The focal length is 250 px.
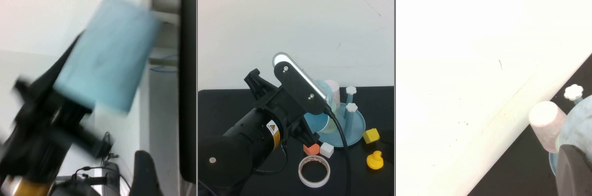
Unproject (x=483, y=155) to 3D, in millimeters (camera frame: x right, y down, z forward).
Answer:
(-25, 141, 614)

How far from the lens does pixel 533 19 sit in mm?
575

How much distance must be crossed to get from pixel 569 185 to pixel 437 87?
0.419m

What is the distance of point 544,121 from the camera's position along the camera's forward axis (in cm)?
47.0

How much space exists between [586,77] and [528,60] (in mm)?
198

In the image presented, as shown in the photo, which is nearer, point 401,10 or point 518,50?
point 401,10

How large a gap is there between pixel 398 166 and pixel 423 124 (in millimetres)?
98

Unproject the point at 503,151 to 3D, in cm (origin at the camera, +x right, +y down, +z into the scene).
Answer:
(2.5, 14.1, 65.1)

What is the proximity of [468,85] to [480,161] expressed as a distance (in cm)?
20.5

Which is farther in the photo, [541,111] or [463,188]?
[463,188]

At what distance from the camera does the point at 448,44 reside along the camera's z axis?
0.475 metres

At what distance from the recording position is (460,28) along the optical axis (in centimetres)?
47.9

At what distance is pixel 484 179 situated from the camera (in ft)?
2.082

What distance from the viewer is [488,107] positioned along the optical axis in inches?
22.77

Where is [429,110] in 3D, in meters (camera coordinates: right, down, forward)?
(-0.129, 0.024, 0.494)

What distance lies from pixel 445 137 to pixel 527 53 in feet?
0.900

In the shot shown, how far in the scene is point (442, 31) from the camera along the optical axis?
46.0cm

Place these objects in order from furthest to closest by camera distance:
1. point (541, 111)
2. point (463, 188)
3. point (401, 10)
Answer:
point (463, 188)
point (541, 111)
point (401, 10)

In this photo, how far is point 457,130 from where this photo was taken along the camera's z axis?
0.548m

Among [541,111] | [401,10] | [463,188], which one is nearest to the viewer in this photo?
[401,10]

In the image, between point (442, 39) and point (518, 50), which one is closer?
point (442, 39)

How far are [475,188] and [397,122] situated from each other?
282 mm

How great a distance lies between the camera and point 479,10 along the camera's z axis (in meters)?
0.490
